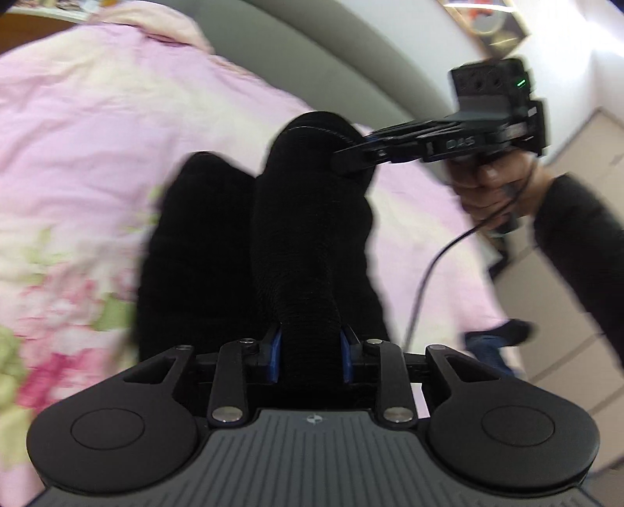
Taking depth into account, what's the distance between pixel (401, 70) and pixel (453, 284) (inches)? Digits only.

40.0

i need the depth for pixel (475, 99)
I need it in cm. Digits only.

19.3

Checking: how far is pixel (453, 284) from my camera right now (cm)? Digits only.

71.0

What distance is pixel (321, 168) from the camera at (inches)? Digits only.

7.0

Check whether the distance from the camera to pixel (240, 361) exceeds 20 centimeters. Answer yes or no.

no

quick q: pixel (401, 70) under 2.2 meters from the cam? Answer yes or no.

yes

